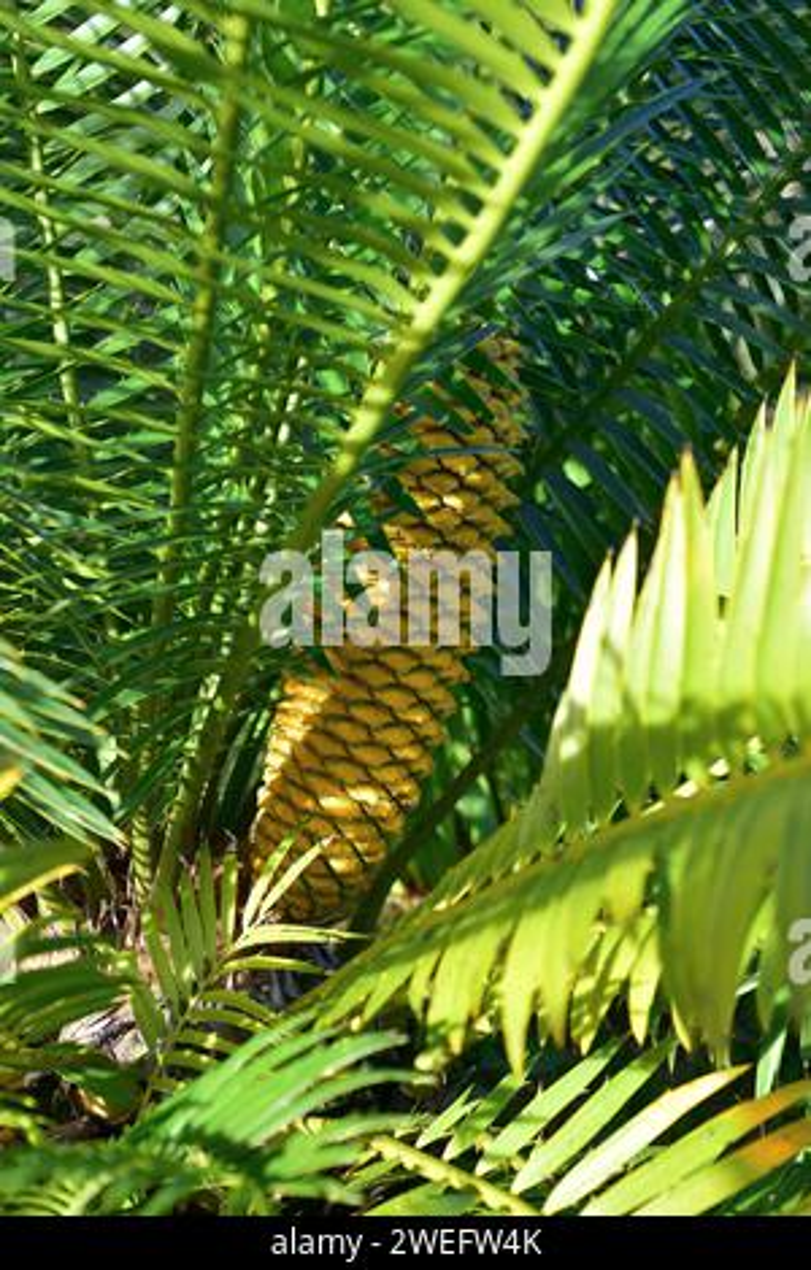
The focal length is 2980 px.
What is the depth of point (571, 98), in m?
1.47
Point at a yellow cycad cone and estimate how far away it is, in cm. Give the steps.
Position in the image: (387, 690)
Edges: (290, 917), (512, 344)
Size in the image = sqrt((512 - 290)**2 + (917 - 344)**2) = 615 px
Real size ~ 40.0 cm
Distance = focal length * real size / size in the image = 2980 * 40.0 / 615 = 193.8 cm
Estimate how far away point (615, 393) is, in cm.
206.6
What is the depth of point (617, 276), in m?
2.07
